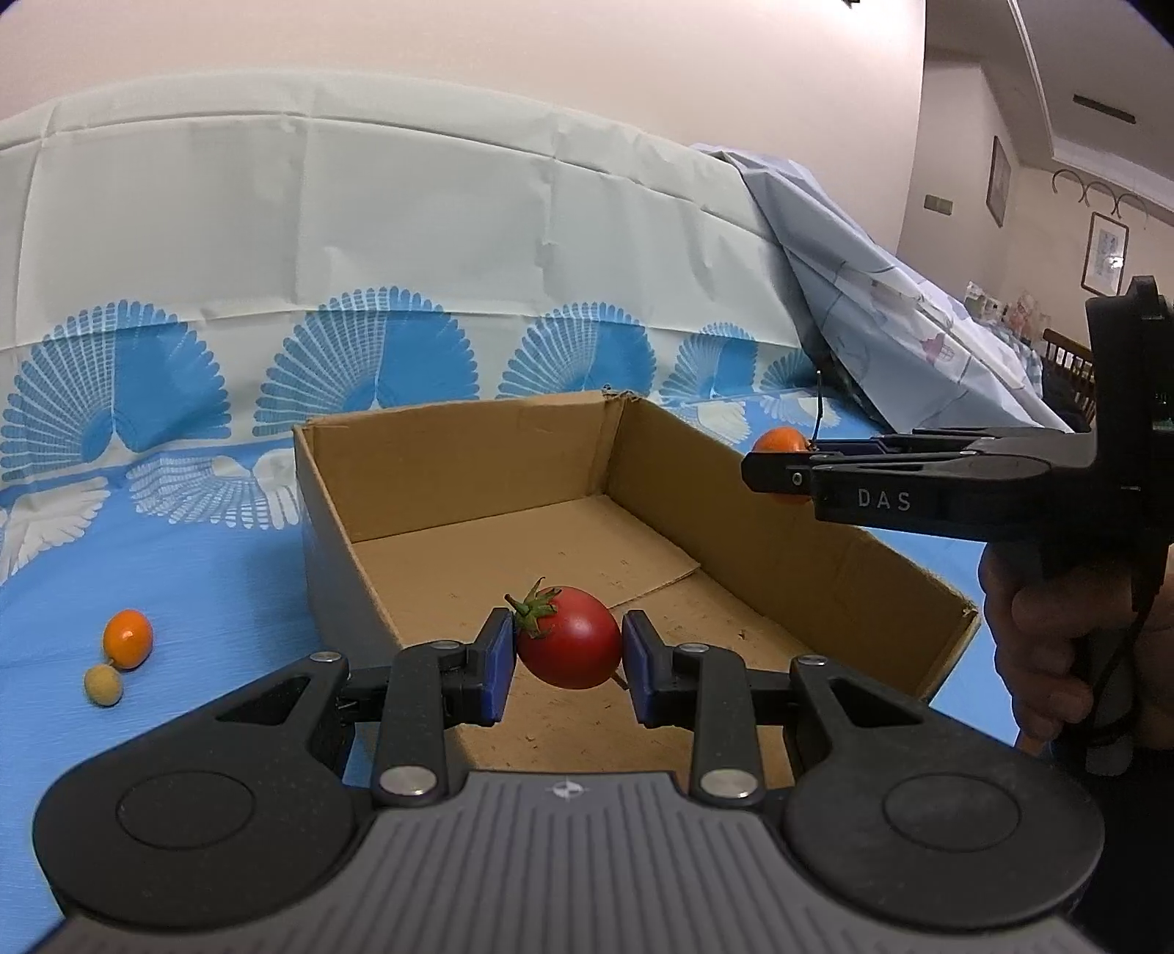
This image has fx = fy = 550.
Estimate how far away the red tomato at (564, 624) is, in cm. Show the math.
Real size ≈ 3.0 cm
Endpoints: (556, 587), (579, 689)
Apparent size = √((579 − 556)² + (689 − 587)²) = 105 px
Distance from the camera = focal length × real size / apparent size = 550 × 3.0 / 105 = 15.7 cm
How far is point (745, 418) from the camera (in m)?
0.870
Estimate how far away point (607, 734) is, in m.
0.288
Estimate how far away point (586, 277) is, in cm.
71.9
